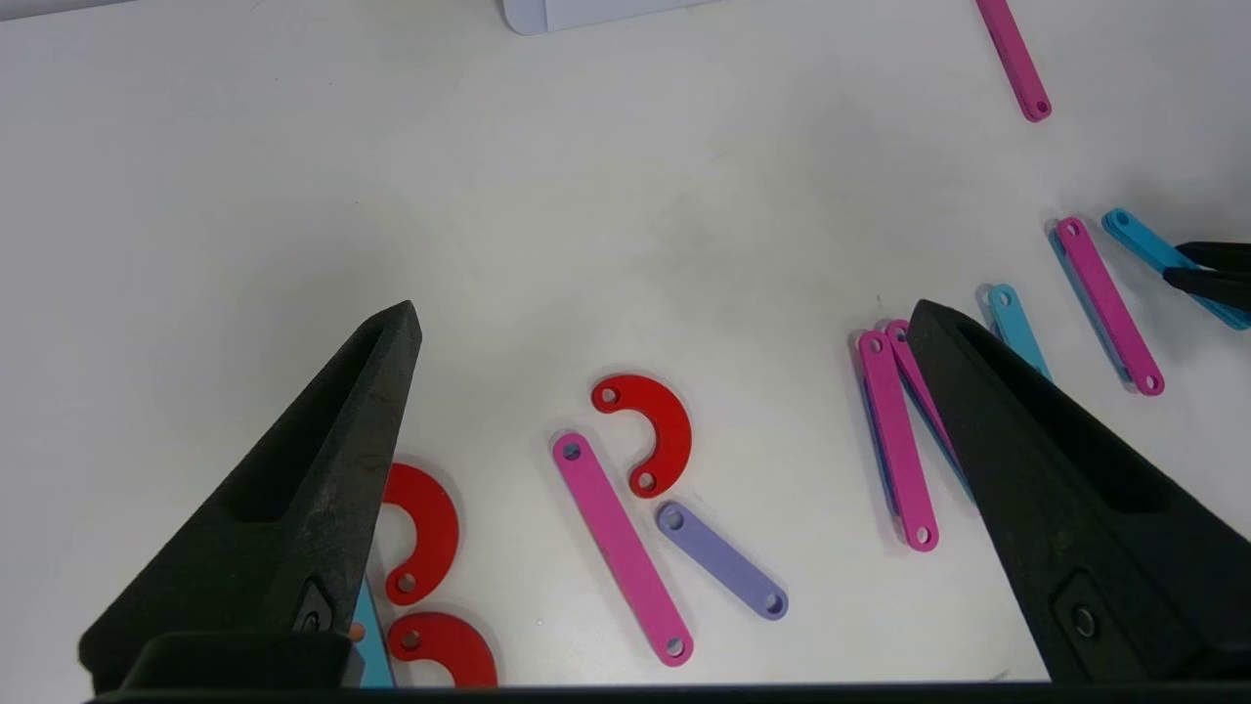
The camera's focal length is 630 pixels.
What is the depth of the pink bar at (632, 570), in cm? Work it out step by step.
Real size: about 13.2 cm
Endpoints: (562, 436), (682, 663)
Apparent size = sqrt((682 - 562)^2 + (663 - 436)^2) = 257 px
Distance from the camera = focal length * real size / apparent size = 630 * 13.2 / 257 = 32.4 cm
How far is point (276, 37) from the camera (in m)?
0.36
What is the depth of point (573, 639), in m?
0.32
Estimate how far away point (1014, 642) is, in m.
0.37
